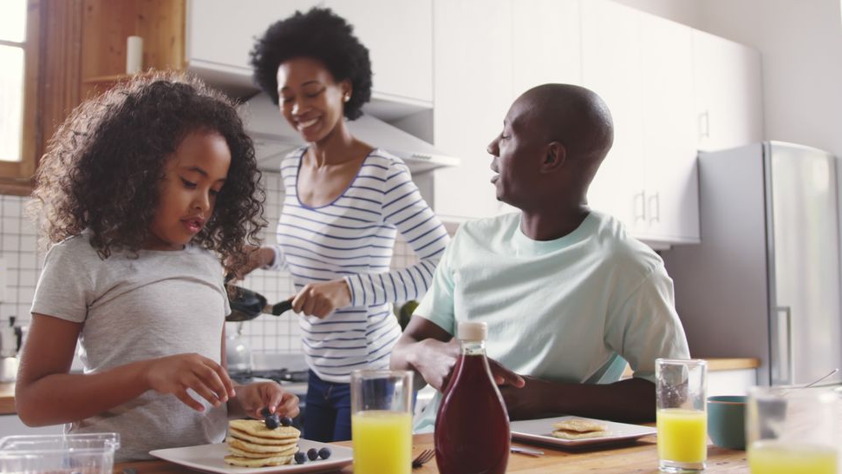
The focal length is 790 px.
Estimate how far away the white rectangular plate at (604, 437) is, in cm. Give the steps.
Endpoints: (510, 432), (656, 432)
Real size ≈ 21.1 cm
Size in the image = 656 - 510 = 146 px
Distance = focal length × real size / size in the image = 790 × 21.1 / 146 = 114.2 cm
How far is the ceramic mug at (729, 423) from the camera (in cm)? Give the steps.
Endpoints: (727, 395), (727, 449)
Real size ≈ 7.5 cm
Size in the image = 449 - 395 = 54 px
Distance = focal length × real size / size in the image = 790 × 7.5 / 54 = 109.7 cm
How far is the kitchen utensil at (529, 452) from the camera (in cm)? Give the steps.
Endpoints: (509, 448), (544, 454)
Real size ≈ 4.7 cm
Size in the image = √((544 - 509)² + (454 - 448)²) = 36 px
Distance = focal length × real size / size in the image = 790 × 4.7 / 36 = 103.1 cm
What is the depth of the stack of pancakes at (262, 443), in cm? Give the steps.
Endpoints: (225, 441), (298, 448)
Real size ≈ 8.6 cm
Size in the image = √((298 - 225)² + (448 - 441)²) = 73 px
Distance = focal length × real size / size in the image = 790 × 8.6 / 73 = 93.1 cm
